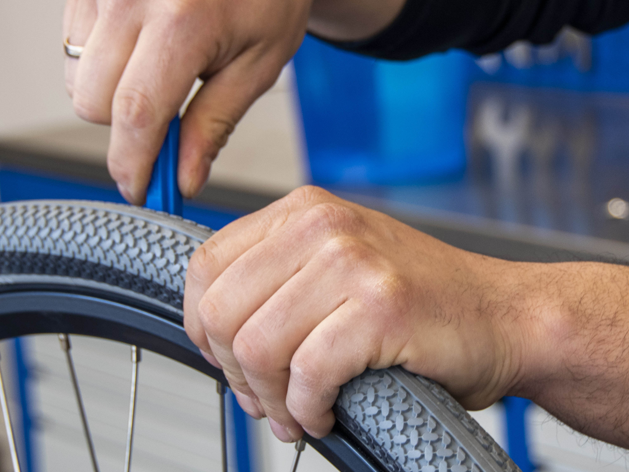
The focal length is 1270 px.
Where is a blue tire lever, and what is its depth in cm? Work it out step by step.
Location: (167, 174)
Opposite edges: (163, 210), (174, 117)
Apparent size = sqrt((174 - 163)^2 + (210 - 117)^2) = 94 px
Actual size: about 2.9 cm
Depth = focal length * actual size / apparent size = 1270 * 2.9 / 94 = 39.2 cm
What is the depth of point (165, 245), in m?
0.34
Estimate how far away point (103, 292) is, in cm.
35.1
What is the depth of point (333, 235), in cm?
31.3
